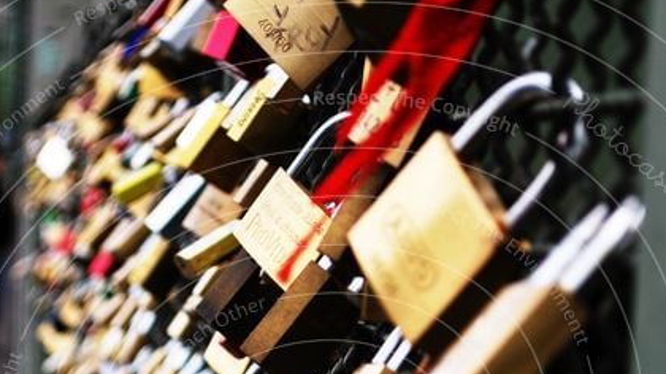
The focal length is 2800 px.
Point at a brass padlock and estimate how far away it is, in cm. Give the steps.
Position in the image: (444, 228)
Edge pixels: (400, 327), (527, 73)
Size in pixels = sqrt((527 - 400)^2 + (327 - 73)^2) = 284 px
Real size ≈ 6.4 cm
Depth = focal length * real size / size in pixels = 2800 * 6.4 / 284 = 63.1 cm
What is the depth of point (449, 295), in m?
0.62
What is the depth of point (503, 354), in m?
0.59
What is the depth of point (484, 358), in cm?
59.5
